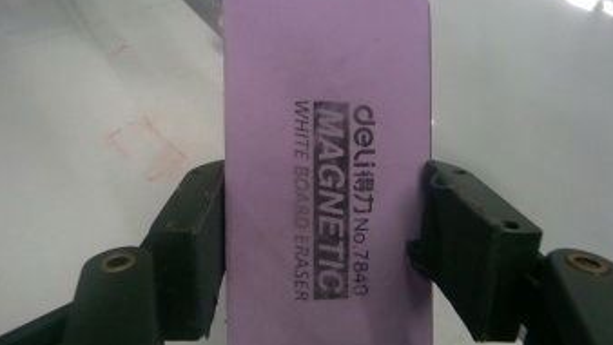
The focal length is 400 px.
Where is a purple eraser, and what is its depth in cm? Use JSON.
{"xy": [325, 24], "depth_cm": 8.3}
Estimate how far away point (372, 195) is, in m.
0.085
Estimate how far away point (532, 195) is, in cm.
20.6
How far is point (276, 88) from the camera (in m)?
0.084
